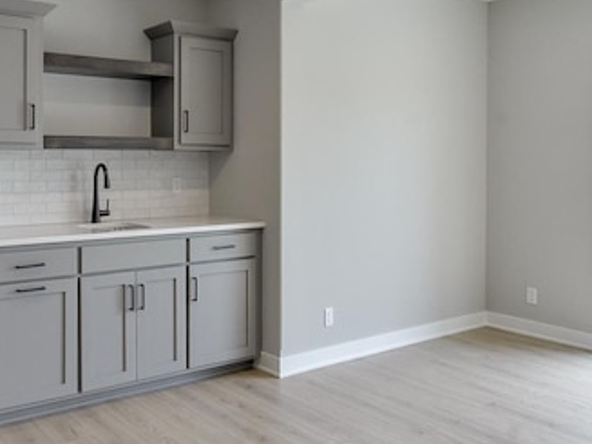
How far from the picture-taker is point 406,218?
5.01 meters

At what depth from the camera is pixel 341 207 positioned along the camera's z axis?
453 cm

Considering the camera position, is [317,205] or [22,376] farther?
[317,205]

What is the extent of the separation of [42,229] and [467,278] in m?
3.38

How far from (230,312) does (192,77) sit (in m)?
1.52

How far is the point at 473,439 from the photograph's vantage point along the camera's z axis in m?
3.40

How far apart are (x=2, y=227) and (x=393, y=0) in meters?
3.09

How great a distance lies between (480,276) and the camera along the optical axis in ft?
18.5

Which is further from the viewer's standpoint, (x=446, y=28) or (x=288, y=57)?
(x=446, y=28)

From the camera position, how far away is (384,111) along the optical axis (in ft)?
15.7

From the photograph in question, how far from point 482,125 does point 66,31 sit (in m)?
3.39

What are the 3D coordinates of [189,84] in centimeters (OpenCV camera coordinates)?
(-69, -89, 418)

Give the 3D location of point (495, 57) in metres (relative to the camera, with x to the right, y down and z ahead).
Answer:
(1.59, -1.34, 5.48)

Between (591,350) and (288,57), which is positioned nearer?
(288,57)

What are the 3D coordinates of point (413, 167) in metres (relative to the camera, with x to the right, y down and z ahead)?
(0.86, -0.41, 5.04)

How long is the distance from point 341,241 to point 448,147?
4.46ft

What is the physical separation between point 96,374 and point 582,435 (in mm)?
2433

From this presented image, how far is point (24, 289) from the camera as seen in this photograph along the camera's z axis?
3250 millimetres

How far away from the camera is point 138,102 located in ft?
14.0

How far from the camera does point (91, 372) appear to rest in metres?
3.53

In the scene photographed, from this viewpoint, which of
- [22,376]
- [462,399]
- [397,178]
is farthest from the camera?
[397,178]

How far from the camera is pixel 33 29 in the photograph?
3456 mm

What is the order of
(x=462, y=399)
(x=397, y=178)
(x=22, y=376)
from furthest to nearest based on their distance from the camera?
(x=397, y=178)
(x=462, y=399)
(x=22, y=376)
